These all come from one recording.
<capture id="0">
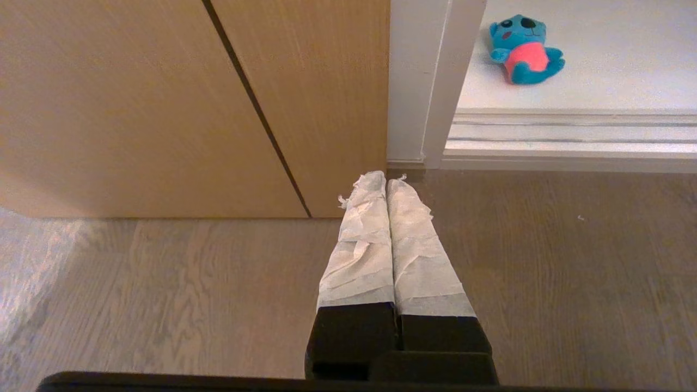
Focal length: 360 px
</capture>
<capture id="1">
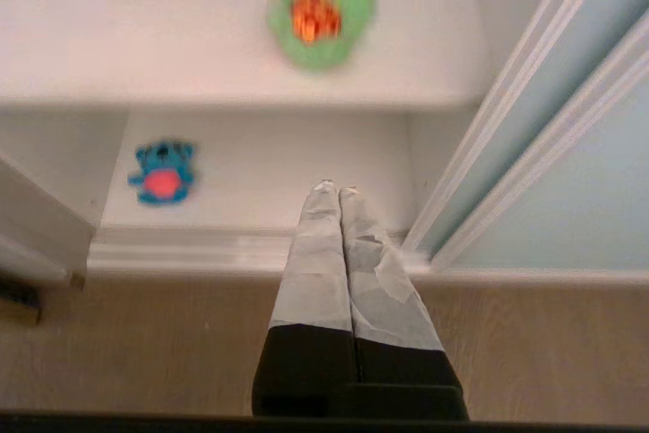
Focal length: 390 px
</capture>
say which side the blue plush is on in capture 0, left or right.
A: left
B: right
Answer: B: right
